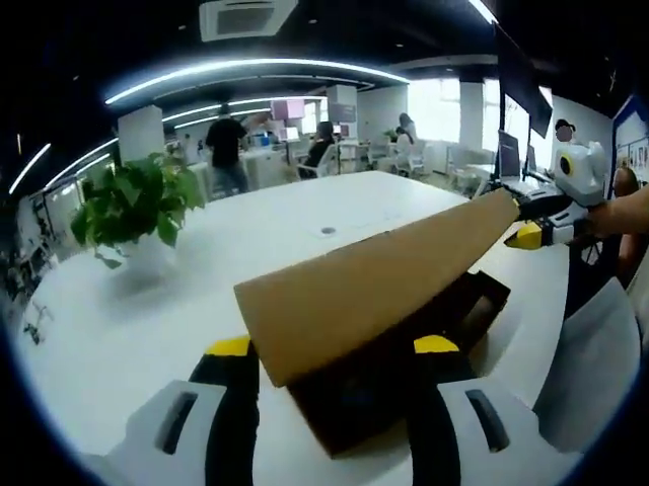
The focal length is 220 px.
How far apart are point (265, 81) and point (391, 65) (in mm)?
3181

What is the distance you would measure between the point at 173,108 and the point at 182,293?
6.328 m

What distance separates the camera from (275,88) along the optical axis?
15.630 feet

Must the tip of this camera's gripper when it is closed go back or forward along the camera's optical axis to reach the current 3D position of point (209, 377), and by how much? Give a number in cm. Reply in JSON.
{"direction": "back", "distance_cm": 5.9}

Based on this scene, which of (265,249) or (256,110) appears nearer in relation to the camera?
(265,249)

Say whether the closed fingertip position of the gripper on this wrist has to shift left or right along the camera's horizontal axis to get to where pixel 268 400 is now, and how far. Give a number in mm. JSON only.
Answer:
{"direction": "left", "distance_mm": 75}

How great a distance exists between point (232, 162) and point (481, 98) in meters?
5.086

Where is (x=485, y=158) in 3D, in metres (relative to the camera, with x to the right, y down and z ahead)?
(3.296, -1.788, 3.510)

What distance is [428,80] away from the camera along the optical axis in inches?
154.37

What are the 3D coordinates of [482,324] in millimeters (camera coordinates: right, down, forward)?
(190, 106, 208)

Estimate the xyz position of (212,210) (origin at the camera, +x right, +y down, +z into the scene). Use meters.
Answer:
(-0.504, -0.131, 0.793)

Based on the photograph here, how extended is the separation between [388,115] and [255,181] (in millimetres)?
4500

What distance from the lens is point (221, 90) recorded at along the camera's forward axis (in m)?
3.912

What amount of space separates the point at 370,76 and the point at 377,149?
2.883m

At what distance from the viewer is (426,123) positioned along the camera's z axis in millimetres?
4435

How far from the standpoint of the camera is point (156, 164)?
12.60 inches

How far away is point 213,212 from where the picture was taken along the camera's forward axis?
776 millimetres

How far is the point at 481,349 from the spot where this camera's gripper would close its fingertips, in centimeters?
27.3

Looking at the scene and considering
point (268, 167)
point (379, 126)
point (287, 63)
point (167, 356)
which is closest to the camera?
point (167, 356)

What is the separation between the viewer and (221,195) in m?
2.723

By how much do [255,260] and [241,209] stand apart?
39.0cm

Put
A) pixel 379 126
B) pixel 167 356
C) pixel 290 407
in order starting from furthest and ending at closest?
pixel 379 126 > pixel 167 356 > pixel 290 407

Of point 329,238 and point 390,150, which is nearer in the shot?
point 329,238

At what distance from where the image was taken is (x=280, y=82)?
14.663 ft

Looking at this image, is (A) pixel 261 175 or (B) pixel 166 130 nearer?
(A) pixel 261 175

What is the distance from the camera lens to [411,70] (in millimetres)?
3813

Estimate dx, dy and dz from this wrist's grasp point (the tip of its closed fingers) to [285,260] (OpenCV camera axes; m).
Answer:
(-0.102, -0.007, 0.341)
